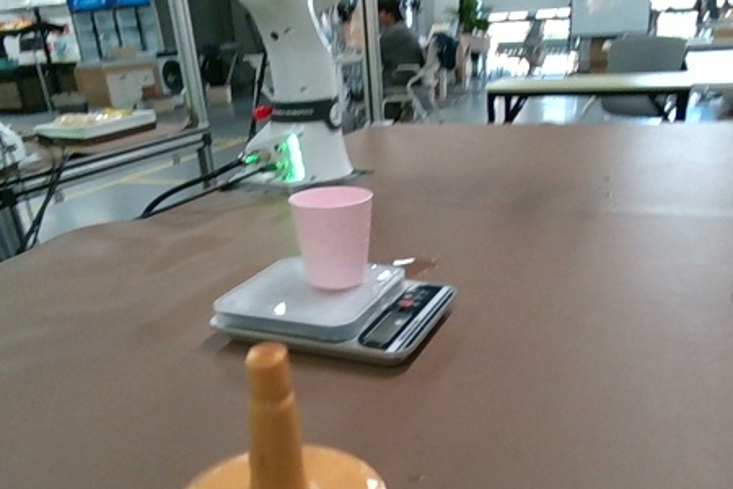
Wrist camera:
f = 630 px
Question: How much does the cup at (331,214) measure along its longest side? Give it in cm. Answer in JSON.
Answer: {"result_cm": 10}

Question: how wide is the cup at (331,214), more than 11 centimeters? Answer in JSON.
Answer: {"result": false}

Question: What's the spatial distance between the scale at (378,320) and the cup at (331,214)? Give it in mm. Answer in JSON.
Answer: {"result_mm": 102}

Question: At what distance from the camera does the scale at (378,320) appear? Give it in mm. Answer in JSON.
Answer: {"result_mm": 562}

